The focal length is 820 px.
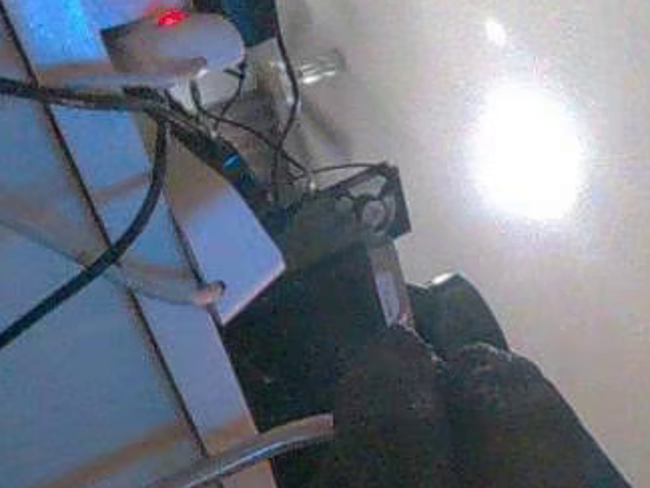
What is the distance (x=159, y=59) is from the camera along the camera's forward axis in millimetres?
398

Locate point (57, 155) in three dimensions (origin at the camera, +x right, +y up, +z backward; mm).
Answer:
(-133, 43, -419)

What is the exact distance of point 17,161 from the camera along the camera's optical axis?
41.5 centimetres

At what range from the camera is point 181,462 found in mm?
531

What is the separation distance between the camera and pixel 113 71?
1.330 feet

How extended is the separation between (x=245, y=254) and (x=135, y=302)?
0.070 metres

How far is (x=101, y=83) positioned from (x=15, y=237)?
0.095 m

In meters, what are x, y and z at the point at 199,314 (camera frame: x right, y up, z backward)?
(-0.075, -0.043, -0.489)

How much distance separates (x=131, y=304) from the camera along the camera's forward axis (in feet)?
1.546

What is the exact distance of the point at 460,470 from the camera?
70 mm

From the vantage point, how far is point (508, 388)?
7.6 cm

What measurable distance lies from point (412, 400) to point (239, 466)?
391mm

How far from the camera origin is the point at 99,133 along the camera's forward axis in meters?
0.418

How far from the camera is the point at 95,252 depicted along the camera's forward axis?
44.7cm

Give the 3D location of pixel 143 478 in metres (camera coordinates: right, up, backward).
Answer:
(-0.118, -0.154, -0.527)

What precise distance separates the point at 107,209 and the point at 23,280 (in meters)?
0.060

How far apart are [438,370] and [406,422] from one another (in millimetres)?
13
